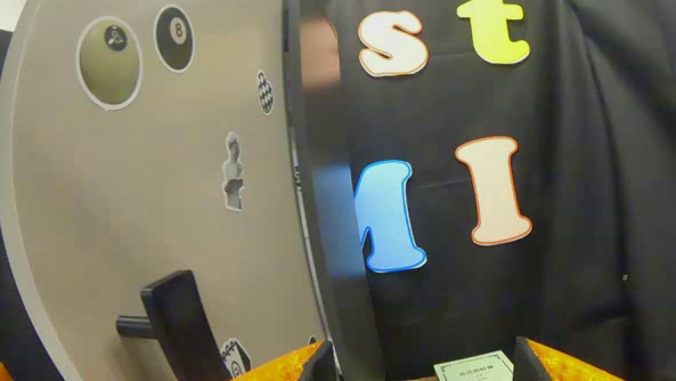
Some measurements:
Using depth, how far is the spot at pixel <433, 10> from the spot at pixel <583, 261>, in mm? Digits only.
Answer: 916
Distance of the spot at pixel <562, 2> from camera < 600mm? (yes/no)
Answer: No.
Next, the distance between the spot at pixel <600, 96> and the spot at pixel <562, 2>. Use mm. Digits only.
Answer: 412
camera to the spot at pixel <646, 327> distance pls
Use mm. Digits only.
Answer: 578
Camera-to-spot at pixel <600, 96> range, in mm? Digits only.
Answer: 766
